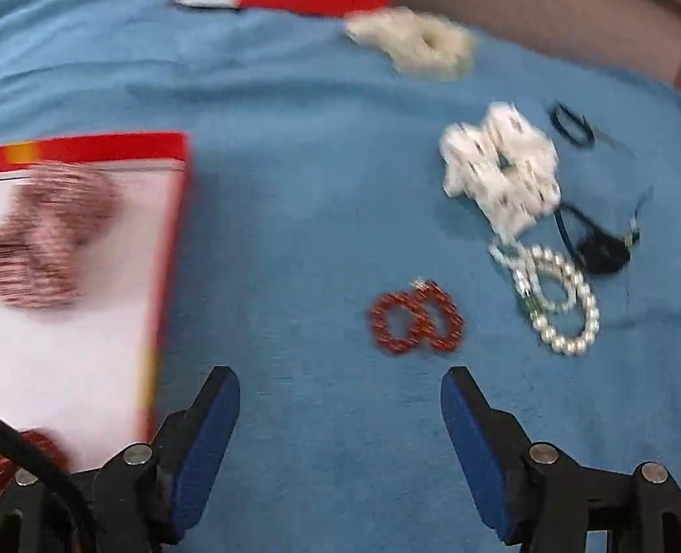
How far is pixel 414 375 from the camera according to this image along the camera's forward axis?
189mm

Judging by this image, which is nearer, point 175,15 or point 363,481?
point 363,481

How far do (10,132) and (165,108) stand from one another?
14.0cm

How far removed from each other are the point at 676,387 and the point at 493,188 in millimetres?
201

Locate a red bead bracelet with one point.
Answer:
[417, 321]

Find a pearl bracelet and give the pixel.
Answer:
(557,294)

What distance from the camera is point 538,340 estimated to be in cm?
21.0

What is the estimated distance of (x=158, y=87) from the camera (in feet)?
0.845

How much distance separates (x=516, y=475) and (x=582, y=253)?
0.223 m

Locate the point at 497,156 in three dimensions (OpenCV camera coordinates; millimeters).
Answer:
(104, -79, 243)

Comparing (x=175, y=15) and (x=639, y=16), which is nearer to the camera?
(x=175, y=15)

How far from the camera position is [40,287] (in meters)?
0.152

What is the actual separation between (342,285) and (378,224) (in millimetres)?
47

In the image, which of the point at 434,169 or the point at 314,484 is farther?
the point at 434,169

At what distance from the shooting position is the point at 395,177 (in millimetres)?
250

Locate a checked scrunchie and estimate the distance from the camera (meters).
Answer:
[45, 239], 0.152 meters

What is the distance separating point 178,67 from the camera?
0.281 meters

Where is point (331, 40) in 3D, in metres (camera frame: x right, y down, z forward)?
(-0.009, -0.225, 0.336)

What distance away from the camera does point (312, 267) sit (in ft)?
0.690

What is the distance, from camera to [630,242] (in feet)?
0.870

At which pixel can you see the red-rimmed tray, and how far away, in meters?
[166, 252], 0.173 meters

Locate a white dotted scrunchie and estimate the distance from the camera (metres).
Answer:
(501,173), 0.222 metres
